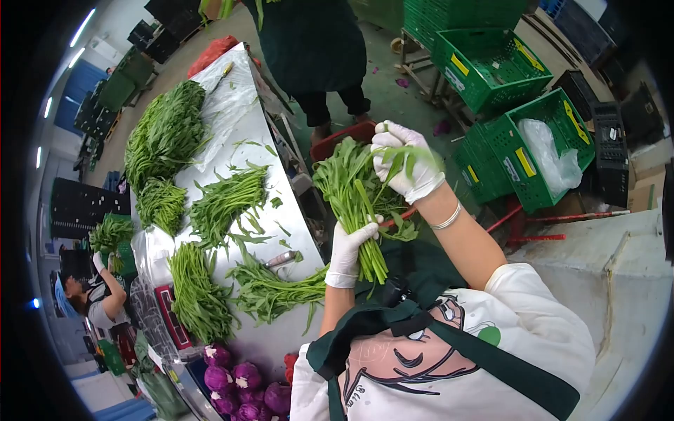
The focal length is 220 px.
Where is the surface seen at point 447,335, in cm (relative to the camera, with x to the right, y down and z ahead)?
(11.1, 14.2, 20.6)

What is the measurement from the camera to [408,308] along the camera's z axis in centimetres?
24.2

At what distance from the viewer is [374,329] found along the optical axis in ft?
1.019

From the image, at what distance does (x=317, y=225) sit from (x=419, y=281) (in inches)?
17.72

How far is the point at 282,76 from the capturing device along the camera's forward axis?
2.304ft

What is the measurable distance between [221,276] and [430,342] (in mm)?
700

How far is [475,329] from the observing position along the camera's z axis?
191 millimetres

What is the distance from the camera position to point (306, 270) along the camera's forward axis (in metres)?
0.600

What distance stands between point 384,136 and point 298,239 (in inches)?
16.72

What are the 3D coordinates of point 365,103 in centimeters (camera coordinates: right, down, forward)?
(8.4, -70.7, 125.7)

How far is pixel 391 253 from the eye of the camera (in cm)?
57.7

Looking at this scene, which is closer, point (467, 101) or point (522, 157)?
point (522, 157)

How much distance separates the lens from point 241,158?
659mm

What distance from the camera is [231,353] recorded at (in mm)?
620

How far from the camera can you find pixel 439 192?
0.264m

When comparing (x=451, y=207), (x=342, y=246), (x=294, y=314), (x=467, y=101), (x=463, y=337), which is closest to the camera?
(x=463, y=337)

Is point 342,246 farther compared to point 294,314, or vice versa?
point 294,314

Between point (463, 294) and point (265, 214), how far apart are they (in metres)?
0.571

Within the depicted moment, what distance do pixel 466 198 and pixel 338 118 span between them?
1056 millimetres

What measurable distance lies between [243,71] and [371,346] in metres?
1.079

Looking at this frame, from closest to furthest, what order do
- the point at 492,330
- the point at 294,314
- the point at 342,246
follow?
the point at 492,330, the point at 342,246, the point at 294,314

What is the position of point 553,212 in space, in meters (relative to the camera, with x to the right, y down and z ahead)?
(1.347, -0.008, 0.966)
